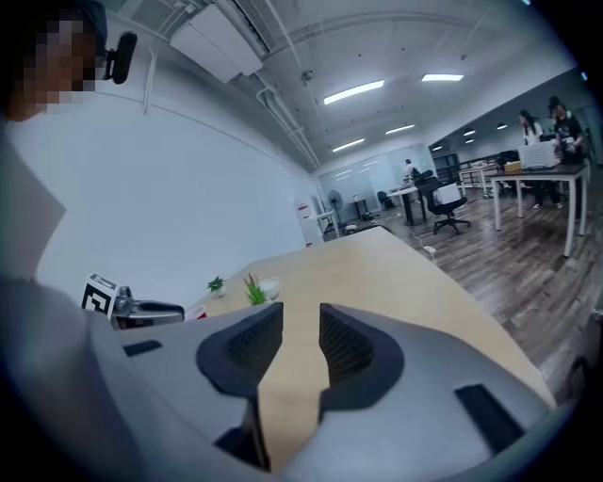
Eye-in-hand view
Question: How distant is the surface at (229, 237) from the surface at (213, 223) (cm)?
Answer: Around 16.9 cm.

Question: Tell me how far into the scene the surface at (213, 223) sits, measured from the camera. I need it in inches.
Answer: Around 37.0 in.

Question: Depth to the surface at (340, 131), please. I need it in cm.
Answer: Around 450.2 cm.

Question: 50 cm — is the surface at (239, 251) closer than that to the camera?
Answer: No.

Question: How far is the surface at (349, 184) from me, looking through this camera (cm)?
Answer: Around 486.7 cm.

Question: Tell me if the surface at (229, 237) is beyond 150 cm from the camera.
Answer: No.

